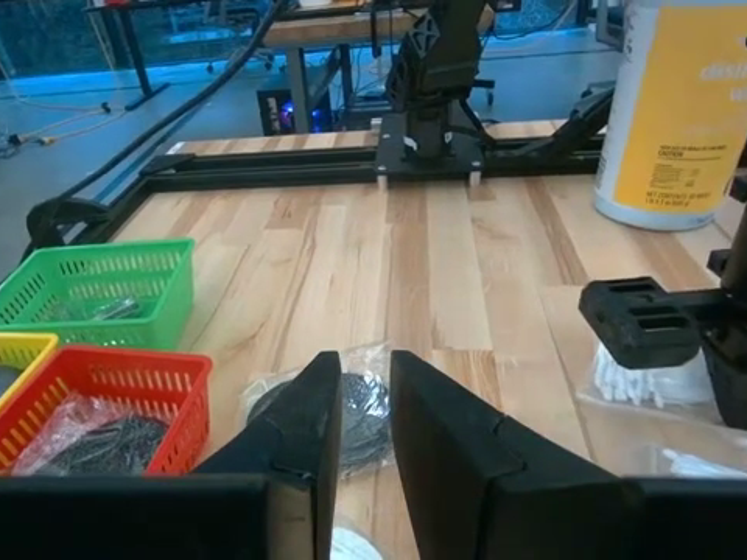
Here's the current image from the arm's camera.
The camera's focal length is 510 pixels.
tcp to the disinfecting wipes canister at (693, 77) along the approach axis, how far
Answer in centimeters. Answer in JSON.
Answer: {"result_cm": 31.8}
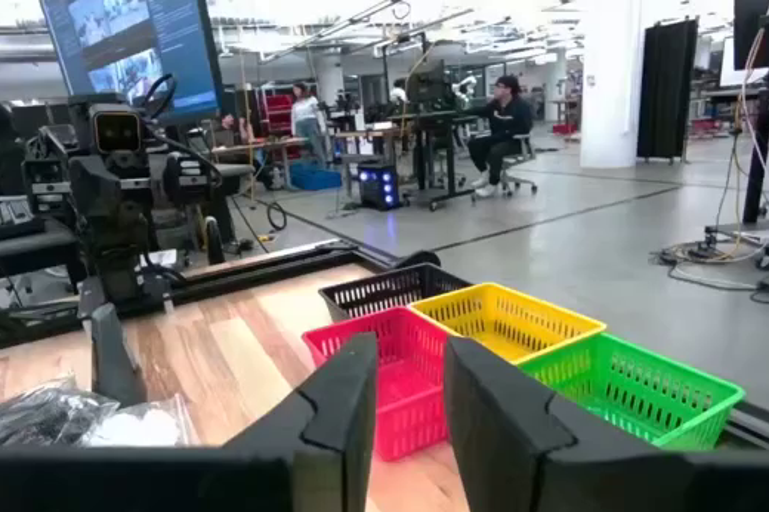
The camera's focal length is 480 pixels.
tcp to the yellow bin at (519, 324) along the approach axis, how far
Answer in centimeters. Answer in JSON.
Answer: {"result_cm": 34.5}
